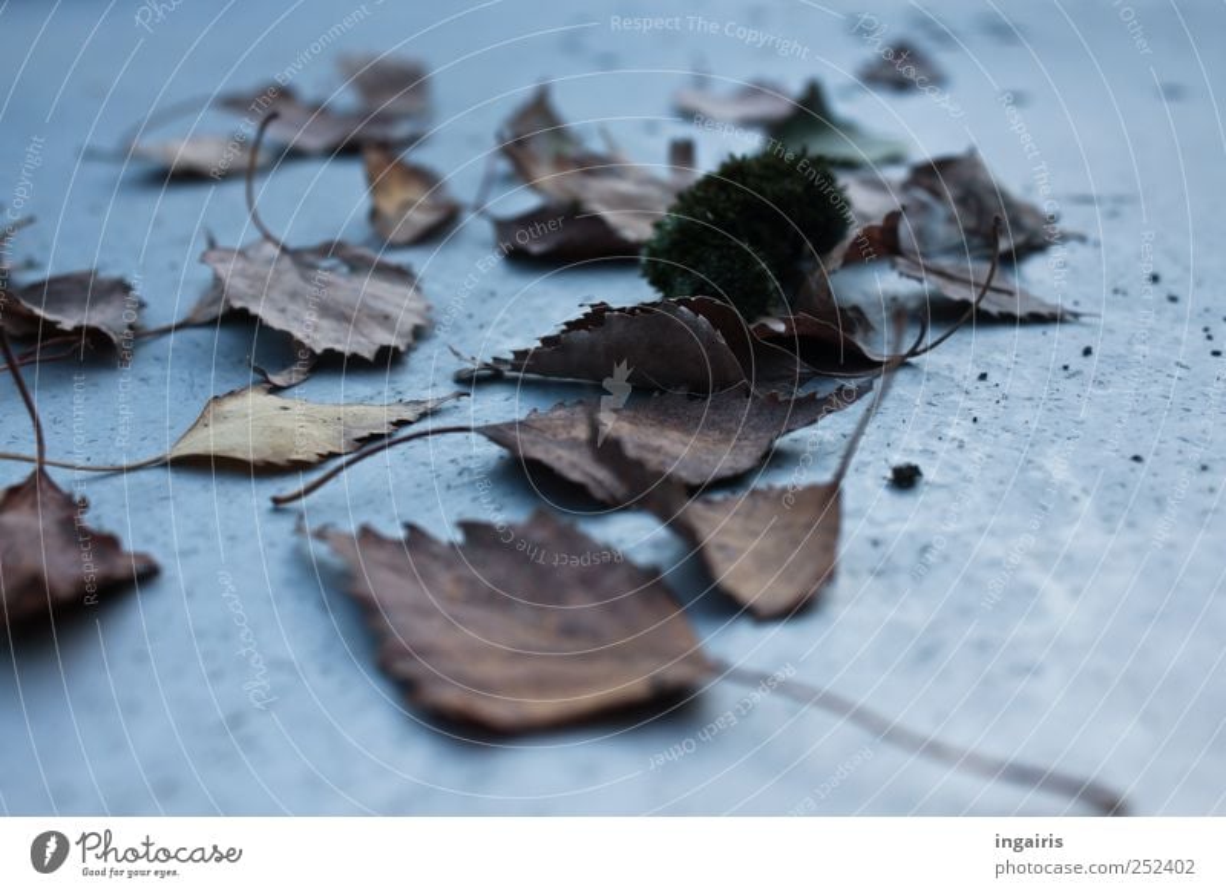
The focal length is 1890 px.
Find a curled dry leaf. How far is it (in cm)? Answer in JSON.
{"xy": [693, 347], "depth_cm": 21.7}
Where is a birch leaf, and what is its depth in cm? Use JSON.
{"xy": [520, 623], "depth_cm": 18.2}
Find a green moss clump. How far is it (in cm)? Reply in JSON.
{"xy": [748, 230], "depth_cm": 24.9}
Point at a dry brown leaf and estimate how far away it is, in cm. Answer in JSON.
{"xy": [641, 434], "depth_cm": 20.8}
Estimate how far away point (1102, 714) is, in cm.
17.9
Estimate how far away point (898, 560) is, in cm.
19.5
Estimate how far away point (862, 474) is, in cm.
20.9
